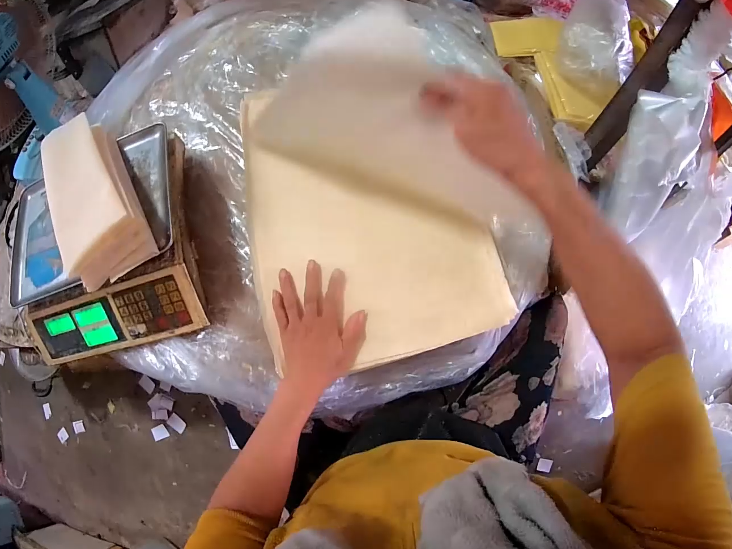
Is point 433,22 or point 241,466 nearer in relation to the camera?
point 241,466

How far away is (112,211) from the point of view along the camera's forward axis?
31.5cm

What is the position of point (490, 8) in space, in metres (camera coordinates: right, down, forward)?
(0.338, -0.698, 0.681)

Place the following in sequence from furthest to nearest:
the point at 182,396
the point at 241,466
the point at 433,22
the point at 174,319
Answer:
the point at 182,396, the point at 433,22, the point at 174,319, the point at 241,466

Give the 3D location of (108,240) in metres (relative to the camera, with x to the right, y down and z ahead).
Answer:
(-0.296, -0.034, 0.321)

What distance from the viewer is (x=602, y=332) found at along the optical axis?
9.56 inches

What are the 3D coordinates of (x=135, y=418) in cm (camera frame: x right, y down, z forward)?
(-67.1, 43.7, 79.9)

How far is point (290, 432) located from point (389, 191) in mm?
349

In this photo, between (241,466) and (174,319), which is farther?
(174,319)

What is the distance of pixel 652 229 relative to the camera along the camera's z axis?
1.932 feet

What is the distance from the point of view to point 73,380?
0.797 metres

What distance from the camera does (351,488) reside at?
13.31 inches

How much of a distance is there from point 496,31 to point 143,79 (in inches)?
31.52

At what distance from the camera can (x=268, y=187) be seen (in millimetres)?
489

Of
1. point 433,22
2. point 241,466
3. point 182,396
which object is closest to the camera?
point 241,466

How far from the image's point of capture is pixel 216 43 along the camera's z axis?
2.034 feet

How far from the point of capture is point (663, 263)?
1.940 ft

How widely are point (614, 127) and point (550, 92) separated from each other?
16.5 cm

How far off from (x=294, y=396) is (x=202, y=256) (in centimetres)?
26.2

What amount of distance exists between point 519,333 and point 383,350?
250 millimetres

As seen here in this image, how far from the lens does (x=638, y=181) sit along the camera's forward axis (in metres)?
0.319

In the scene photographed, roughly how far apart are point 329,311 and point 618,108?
20.94 inches
